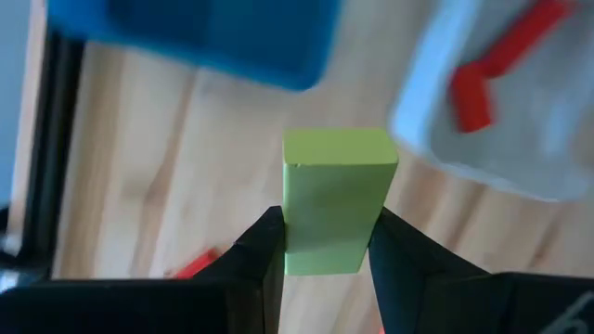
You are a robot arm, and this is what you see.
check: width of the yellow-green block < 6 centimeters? yes
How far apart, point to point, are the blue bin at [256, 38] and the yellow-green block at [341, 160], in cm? approx. 22.0 centimeters
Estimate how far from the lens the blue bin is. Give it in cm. approx. 26.1 centimeters
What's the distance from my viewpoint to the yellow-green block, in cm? approx. 7.8 centimeters
